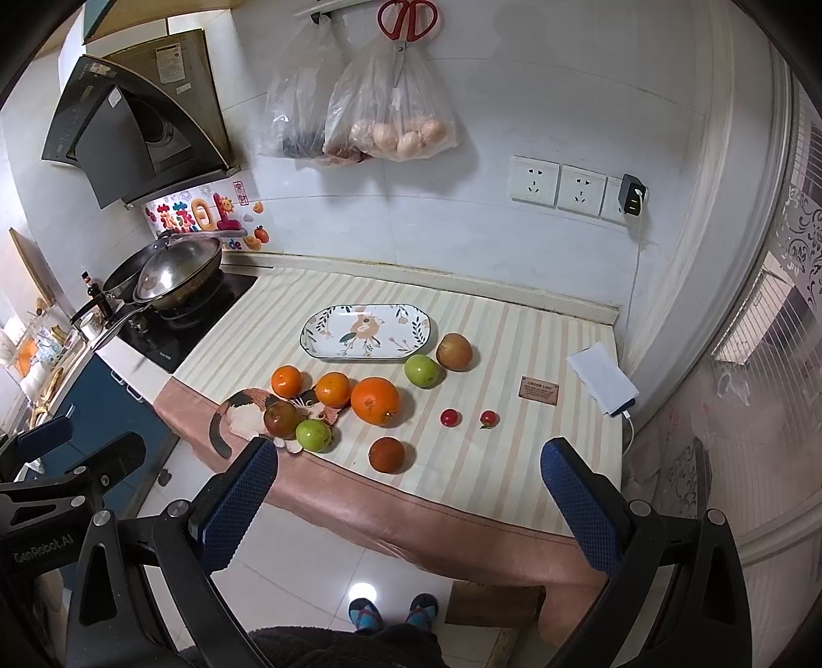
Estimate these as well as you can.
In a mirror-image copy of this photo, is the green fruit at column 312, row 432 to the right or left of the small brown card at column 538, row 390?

right

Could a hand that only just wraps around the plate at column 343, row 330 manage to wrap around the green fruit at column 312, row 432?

yes

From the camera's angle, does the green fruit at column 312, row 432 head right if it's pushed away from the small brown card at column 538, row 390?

no

